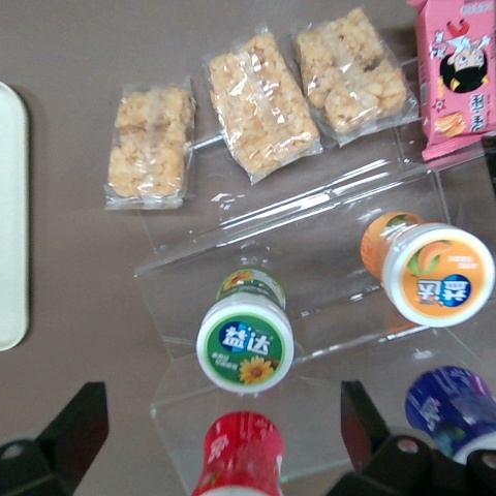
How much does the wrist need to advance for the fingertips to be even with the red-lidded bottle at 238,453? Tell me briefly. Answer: About 5.4 cm along the axis.
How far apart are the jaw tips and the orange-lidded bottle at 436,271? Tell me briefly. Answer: The orange-lidded bottle at 436,271 is 12.5 cm away.
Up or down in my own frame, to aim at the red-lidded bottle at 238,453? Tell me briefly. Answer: Camera frame says down.
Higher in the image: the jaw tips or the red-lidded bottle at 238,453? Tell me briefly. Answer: The jaw tips are higher in the image.
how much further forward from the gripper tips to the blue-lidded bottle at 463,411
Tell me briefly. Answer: Close to 4.1 cm.
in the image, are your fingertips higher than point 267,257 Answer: No.
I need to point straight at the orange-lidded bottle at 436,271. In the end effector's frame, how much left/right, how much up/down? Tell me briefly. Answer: It's 10.5 cm to the right and 3.5 cm up.
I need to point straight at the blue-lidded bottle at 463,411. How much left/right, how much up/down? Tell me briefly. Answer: Roughly 11.6 cm to the right and 3.5 cm down.
